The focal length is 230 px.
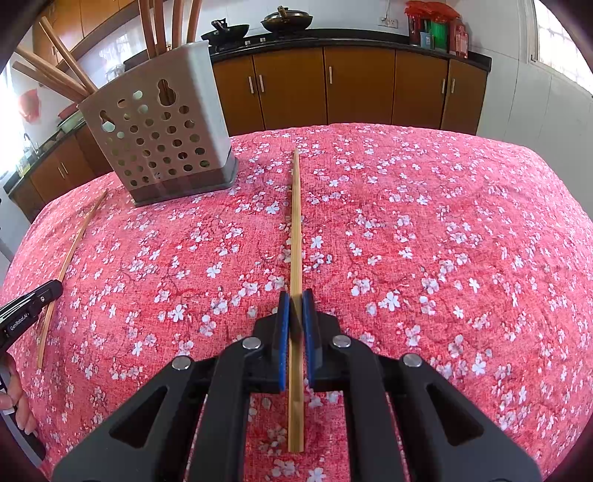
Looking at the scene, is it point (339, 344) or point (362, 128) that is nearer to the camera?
point (339, 344)

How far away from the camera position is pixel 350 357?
2.56 inches

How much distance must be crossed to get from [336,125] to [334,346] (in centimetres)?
30.0

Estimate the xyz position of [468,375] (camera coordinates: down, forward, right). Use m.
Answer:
(0.074, 0.083, 0.096)

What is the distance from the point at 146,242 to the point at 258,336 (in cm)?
15.5

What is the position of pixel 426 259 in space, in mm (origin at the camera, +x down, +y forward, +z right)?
(12, 137, 88)

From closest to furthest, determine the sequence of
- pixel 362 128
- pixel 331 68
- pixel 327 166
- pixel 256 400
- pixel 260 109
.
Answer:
pixel 256 400 < pixel 327 166 < pixel 362 128 < pixel 331 68 < pixel 260 109

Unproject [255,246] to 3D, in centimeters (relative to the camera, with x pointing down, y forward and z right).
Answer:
(0.4, 16.0, -2.9)

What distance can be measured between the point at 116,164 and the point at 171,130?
8.3 centimetres

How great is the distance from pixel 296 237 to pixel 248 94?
1.270 meters

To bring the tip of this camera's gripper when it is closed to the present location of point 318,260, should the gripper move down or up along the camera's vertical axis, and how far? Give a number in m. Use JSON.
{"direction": "up", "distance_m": 0.024}

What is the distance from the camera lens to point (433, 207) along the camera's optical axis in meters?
0.171

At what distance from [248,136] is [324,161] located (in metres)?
0.127

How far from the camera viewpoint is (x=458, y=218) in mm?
162

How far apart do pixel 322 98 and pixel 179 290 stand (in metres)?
1.319

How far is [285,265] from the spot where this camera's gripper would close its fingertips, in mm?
29

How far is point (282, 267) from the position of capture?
0.147 m

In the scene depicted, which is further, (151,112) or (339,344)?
(151,112)

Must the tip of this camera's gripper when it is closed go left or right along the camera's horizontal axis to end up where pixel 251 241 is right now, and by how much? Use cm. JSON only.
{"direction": "left", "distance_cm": 3.3}

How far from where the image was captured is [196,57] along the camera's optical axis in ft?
0.383

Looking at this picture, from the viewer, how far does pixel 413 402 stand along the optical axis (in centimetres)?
4.4

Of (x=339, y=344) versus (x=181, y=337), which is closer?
(x=339, y=344)

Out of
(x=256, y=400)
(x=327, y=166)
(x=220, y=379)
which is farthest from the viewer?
(x=327, y=166)

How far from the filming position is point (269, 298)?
133 mm

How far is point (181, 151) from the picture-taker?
0.178 metres

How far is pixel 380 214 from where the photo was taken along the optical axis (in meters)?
0.170

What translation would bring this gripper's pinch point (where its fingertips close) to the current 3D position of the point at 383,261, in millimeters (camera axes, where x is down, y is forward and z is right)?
(-23, 12, 56)
